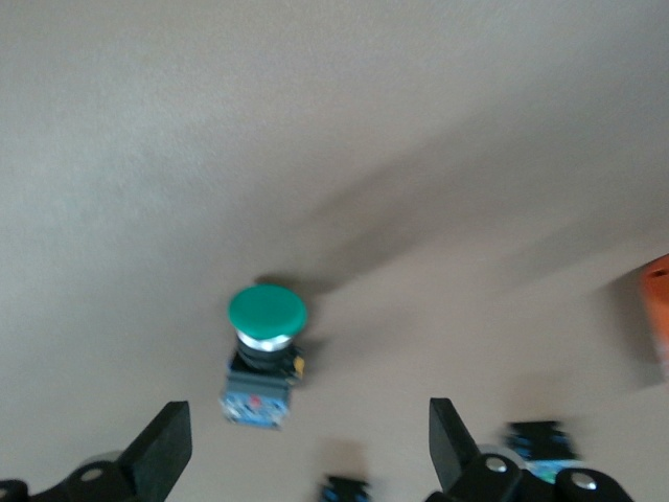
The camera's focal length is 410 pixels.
(1) How far left/right must the TCP travel to sit in line with the orange cylinder at x=649, y=277? A rough figure will do.
Solution: Right: 0.16 m.
(2) By how much should the gripper move forward to bring its tips level with the orange cylinder at x=649, y=277? A rough figure will do.
Solution: About 0.04 m.
(3) Estimate the gripper-frame move that brings the fingertips to the green button at x=266, y=311. A rough figure will do.
Solution: Left: 0.03 m, up: 0.03 m and forward: 0.04 m.
